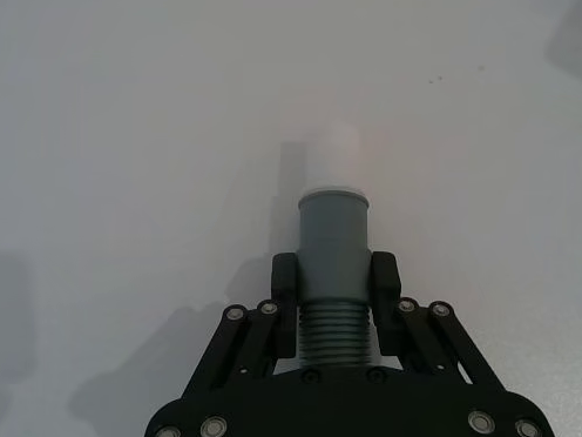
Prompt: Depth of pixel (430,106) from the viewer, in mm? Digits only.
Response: 214

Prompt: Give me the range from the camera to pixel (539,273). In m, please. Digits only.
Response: 0.193

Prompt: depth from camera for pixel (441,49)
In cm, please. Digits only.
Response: 22.8

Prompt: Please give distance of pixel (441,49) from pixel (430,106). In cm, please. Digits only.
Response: 3.6

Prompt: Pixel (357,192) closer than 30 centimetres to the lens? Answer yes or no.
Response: yes

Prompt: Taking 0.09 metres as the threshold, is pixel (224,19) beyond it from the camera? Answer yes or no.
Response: yes

